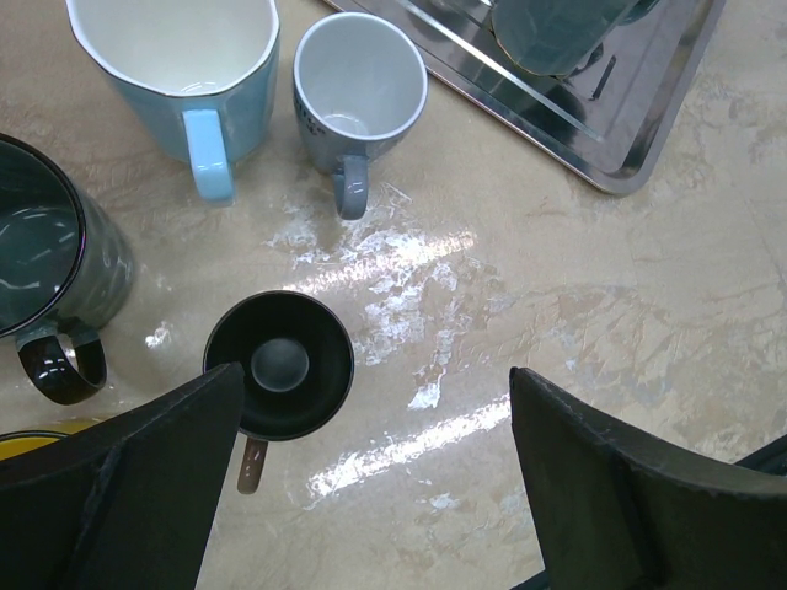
**Question:** If the camera turned toward the metal tray at (x=605, y=117) and badly overshot, from which edge of the view would the metal tray at (x=605, y=117) leave, right or left?
Options: right | left
**Answer:** left

**Question:** From the camera's view, to sweep the black mug at (x=42, y=248) away from the gripper, do you sweep to the right?
Options: no | yes
**Answer:** no

